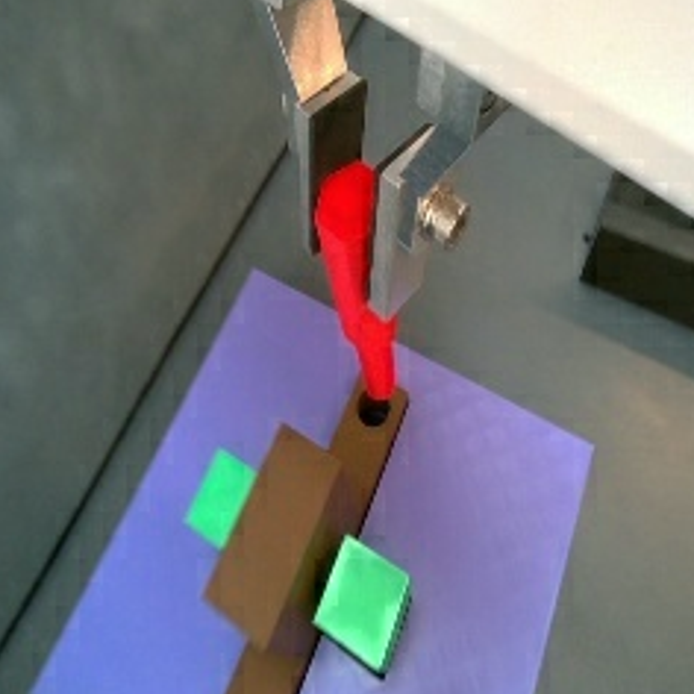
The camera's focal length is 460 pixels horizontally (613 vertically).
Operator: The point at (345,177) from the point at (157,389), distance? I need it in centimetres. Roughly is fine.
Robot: Just about 28 cm.
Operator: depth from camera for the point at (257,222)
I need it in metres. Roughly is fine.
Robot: The depth is 0.42 m.
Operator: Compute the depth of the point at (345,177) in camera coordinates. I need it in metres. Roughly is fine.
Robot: The depth is 0.14 m.
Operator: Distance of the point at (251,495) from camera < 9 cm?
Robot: no
